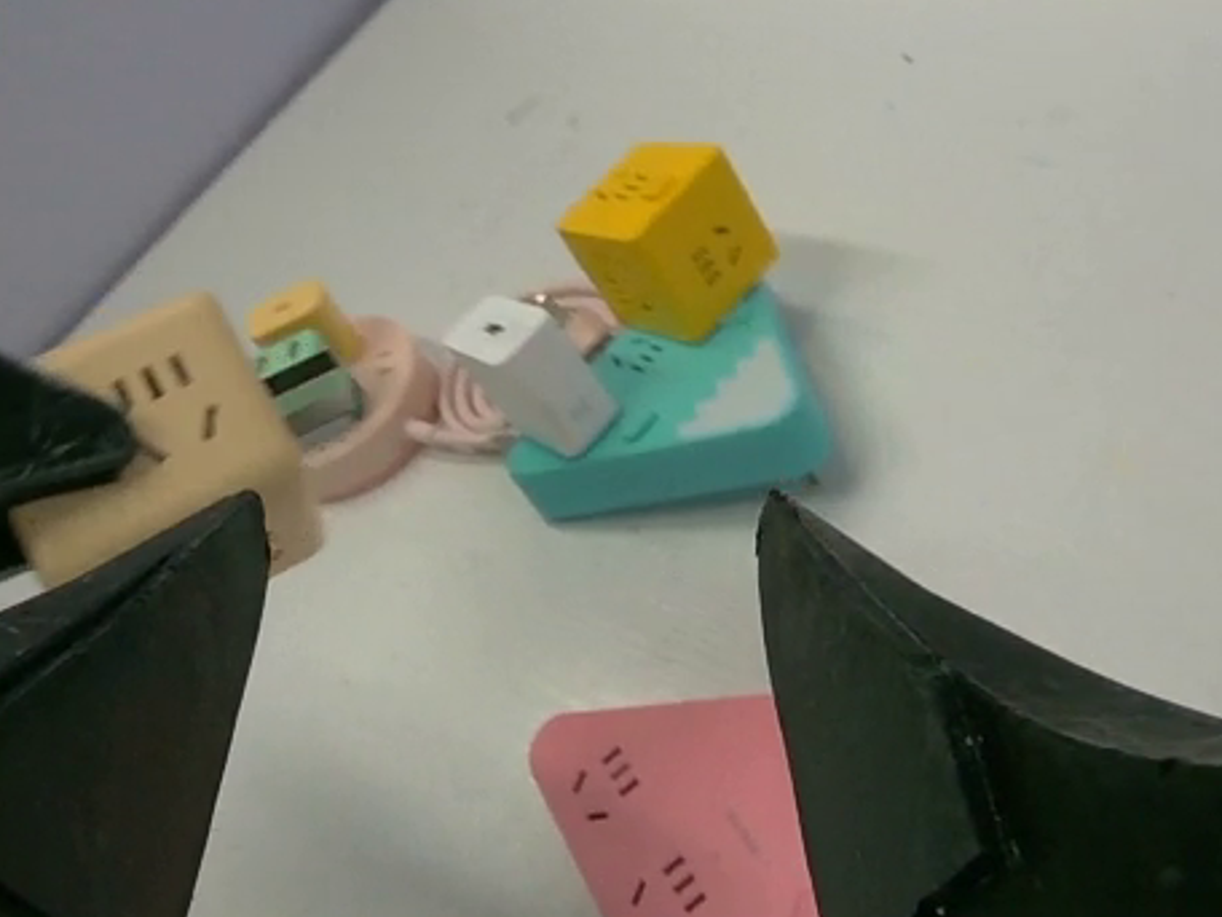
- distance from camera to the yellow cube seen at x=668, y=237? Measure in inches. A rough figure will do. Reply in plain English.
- The depth of the yellow cube seen at x=668, y=237 is 17 in.
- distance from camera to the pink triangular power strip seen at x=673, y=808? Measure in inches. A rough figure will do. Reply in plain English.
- The depth of the pink triangular power strip seen at x=673, y=808 is 13 in.
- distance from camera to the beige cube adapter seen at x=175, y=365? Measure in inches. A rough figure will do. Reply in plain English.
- The depth of the beige cube adapter seen at x=175, y=365 is 9 in.
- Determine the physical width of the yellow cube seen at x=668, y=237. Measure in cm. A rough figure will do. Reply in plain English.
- The estimated width of the yellow cube seen at x=668, y=237 is 8 cm.
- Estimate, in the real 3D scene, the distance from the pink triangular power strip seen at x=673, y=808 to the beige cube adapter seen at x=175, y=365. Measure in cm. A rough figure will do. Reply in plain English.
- The real-world distance between the pink triangular power strip seen at x=673, y=808 and the beige cube adapter seen at x=175, y=365 is approximately 21 cm.
